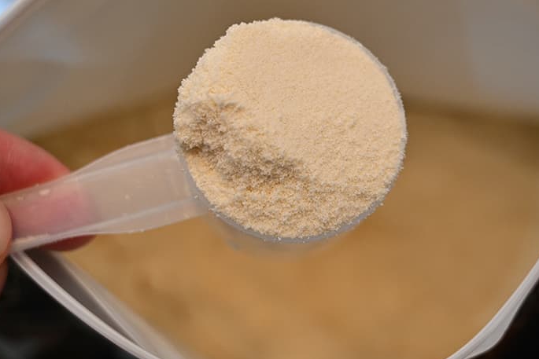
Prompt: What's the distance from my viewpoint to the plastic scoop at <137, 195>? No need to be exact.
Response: About 25cm.

